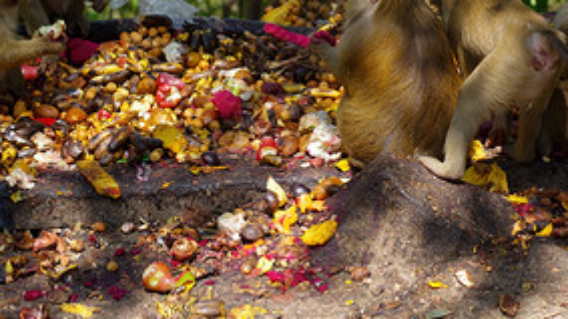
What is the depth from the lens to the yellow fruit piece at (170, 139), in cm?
523.0
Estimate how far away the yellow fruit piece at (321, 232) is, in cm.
442.6
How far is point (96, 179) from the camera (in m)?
4.81
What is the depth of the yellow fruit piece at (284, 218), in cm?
462.5
